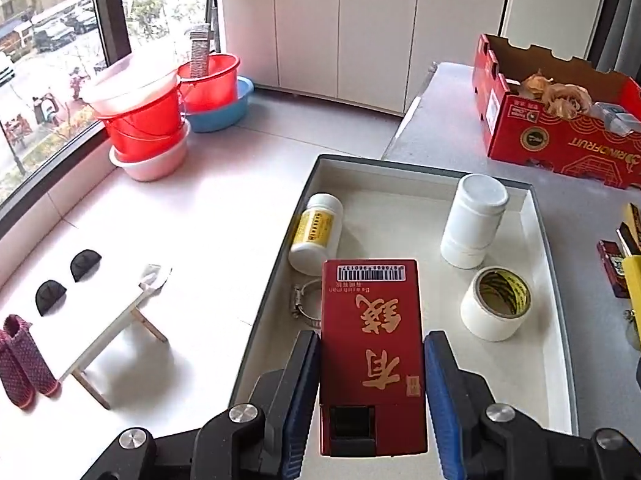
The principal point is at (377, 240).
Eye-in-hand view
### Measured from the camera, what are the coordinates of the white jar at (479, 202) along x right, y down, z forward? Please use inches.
[3.0, -1.3, 9.9]

